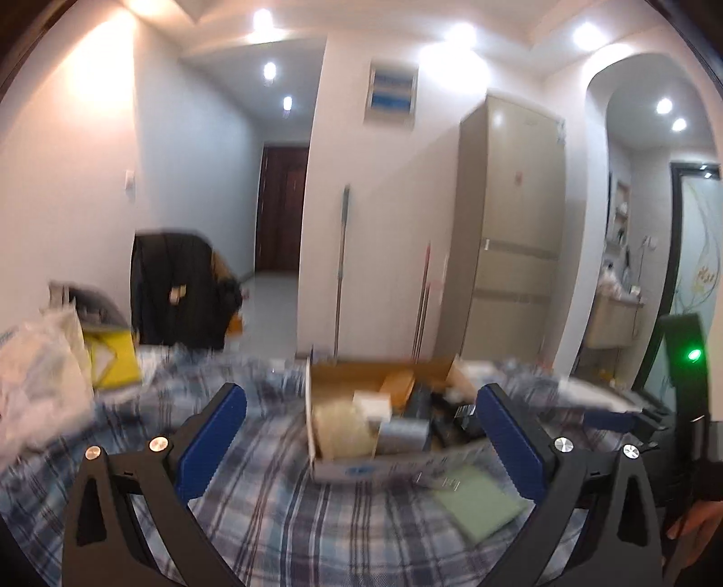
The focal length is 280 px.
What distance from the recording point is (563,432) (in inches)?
11.91

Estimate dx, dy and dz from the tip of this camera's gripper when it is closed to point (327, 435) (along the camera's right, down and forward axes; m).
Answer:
(-0.031, 0.086, 0.105)

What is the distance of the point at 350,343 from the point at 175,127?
7.567 feet

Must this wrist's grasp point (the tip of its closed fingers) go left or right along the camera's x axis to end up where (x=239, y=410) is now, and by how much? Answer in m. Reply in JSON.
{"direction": "left", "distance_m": 0.049}

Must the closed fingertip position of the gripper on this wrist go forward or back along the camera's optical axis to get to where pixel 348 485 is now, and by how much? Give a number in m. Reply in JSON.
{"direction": "forward", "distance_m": 0.110}

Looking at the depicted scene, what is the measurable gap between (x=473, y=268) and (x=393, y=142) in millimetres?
932

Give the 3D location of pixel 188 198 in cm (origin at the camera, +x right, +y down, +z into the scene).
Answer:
(-162.5, -99.8, 211.0)

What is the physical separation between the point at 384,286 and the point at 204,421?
5.592 feet

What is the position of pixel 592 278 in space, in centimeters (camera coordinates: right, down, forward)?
(151.5, -17.0, 134.6)

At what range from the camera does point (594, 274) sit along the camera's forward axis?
1.338m

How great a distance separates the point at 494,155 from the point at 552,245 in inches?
22.66

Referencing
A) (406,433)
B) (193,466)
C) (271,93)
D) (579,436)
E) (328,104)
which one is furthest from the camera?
(271,93)

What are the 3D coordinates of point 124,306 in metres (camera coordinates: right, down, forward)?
(-1.659, 0.011, 1.416)

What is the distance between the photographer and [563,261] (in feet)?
4.790

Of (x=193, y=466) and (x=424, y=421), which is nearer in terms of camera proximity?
(x=193, y=466)

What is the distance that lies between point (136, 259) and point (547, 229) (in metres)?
2.154

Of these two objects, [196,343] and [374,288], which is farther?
[374,288]

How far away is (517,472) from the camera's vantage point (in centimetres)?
6.7

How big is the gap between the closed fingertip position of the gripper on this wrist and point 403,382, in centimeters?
27.6

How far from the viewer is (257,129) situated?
3.355 metres

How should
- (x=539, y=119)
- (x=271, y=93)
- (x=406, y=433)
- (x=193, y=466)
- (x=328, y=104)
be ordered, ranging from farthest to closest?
(x=271, y=93) > (x=328, y=104) > (x=539, y=119) > (x=406, y=433) > (x=193, y=466)

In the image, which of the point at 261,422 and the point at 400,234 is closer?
the point at 261,422

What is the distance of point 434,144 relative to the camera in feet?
4.989

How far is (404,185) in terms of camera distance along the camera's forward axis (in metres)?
1.599

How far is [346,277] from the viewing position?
1.743 meters

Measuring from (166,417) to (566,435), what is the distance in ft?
1.744

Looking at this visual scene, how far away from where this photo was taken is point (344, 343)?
6.116 ft
